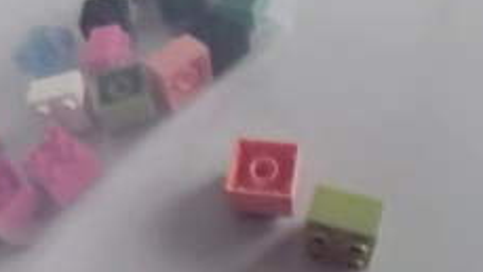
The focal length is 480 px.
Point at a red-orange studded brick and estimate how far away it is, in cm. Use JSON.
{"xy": [262, 173], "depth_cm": 23.4}
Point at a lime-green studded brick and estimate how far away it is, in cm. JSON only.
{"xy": [342, 226], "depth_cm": 19.7}
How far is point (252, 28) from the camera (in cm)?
27.6
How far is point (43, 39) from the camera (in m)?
0.167
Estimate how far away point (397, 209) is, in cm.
23.5
